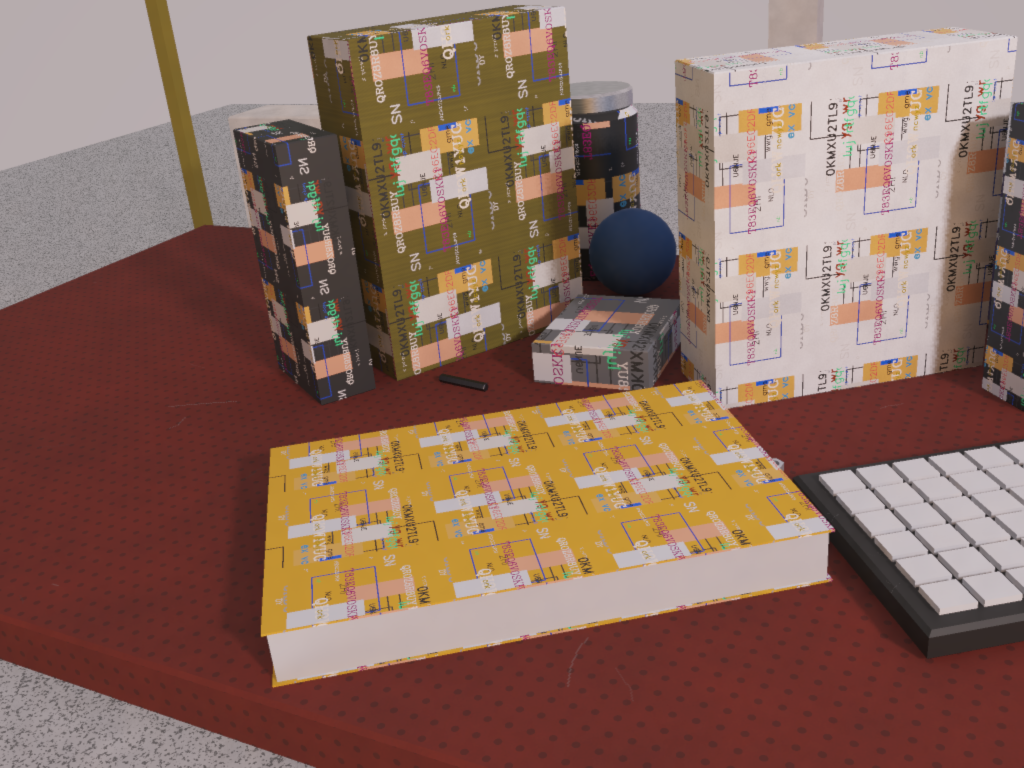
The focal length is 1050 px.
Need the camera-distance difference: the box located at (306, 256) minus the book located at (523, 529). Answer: 167 millimeters
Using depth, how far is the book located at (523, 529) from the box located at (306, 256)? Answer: 255 millimeters
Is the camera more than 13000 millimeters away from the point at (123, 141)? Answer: no
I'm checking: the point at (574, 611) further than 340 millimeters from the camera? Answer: yes
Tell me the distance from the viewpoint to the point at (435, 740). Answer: 393 millimeters
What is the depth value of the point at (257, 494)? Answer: 578 millimeters
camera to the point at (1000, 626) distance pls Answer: 408 millimeters
